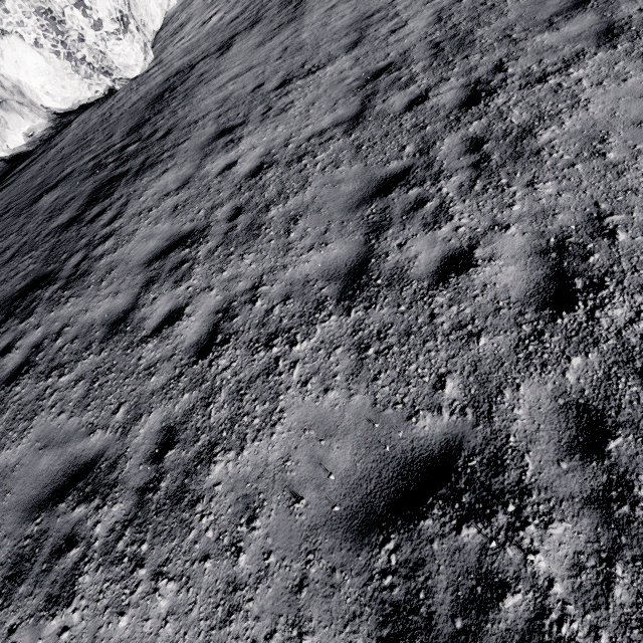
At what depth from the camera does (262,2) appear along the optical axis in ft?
48.5

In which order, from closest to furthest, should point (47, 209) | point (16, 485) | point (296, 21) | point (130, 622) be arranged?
1. point (130, 622)
2. point (16, 485)
3. point (47, 209)
4. point (296, 21)

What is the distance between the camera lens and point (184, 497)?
3291 mm

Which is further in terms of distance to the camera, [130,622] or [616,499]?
[130,622]

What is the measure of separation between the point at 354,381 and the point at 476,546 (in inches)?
64.2

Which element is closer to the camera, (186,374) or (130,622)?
(130,622)

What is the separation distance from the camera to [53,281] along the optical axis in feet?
23.8

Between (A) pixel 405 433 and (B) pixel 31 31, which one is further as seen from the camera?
(B) pixel 31 31

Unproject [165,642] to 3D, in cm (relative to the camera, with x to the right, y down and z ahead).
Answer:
(-129, 266, 266)

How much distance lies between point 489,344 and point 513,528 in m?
1.50

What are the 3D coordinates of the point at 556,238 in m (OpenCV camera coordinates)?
(2.51, -0.89, 3.44)

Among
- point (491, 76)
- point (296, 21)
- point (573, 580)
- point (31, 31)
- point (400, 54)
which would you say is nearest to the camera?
point (573, 580)

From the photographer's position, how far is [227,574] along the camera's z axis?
2.78 metres

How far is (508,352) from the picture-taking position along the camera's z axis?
9.75 feet

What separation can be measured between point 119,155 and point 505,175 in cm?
1218

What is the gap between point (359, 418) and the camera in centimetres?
311

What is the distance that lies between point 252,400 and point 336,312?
1411 millimetres

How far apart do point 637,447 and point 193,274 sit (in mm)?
5678

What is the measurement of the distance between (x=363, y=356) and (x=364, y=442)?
897mm

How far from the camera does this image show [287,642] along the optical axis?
94.1 inches

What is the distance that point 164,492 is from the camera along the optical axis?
3.40 m

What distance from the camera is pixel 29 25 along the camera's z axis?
14.4 m

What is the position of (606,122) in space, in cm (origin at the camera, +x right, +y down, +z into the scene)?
(363, -254, 410)
